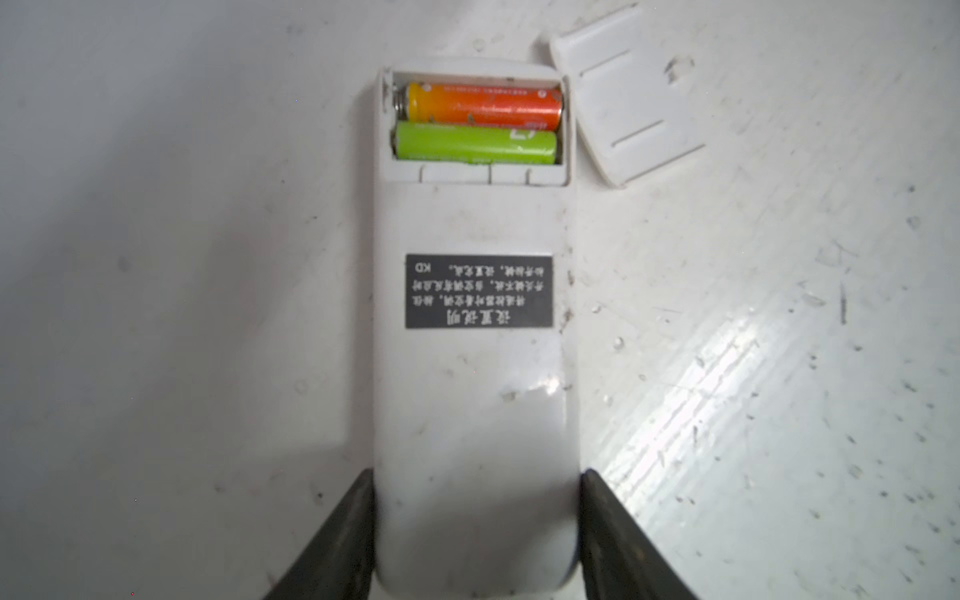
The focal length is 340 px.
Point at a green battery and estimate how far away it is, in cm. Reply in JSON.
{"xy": [421, 140], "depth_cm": 8.8}
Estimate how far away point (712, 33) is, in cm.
10.2
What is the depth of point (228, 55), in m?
0.109
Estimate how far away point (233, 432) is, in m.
0.105
